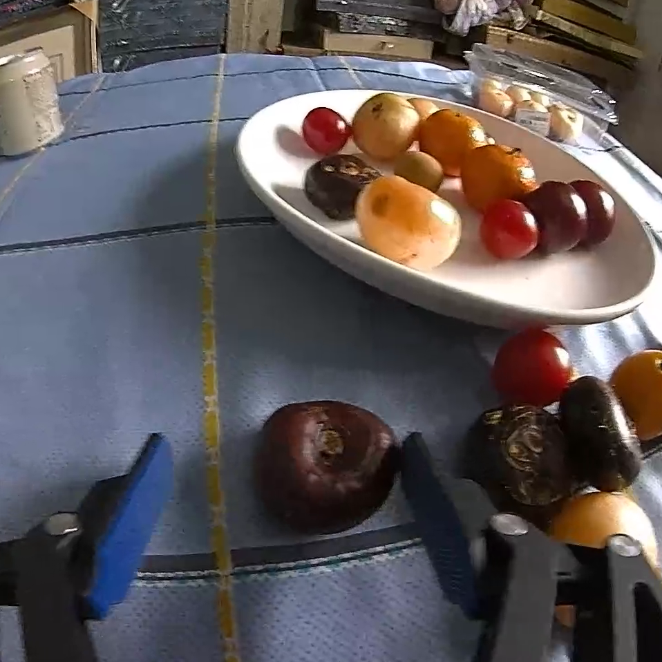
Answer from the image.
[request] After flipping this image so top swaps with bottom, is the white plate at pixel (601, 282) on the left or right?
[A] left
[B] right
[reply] [B] right
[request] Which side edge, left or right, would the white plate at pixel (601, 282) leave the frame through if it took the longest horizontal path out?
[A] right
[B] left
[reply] [B] left
